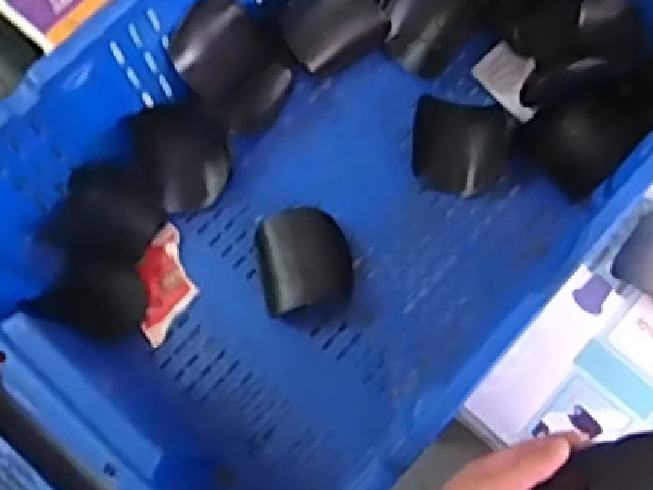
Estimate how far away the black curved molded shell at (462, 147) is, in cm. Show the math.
Edge pixels: (462, 103), (462, 199)
Actual span ≈ 9.0 cm
Span in the image = 199 − 103 = 96 px
Focal length ≈ 910 px
Depth = focal length × actual span / span in the image = 910 × 9.0 / 96 = 85.3 cm
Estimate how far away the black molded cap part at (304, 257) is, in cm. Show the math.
Edge pixels: (303, 206), (303, 321)
Actual span ≈ 10.5 cm
Span in the image = 321 − 206 = 115 px
Depth = focal length × actual span / span in the image = 910 × 10.5 / 115 = 83.1 cm
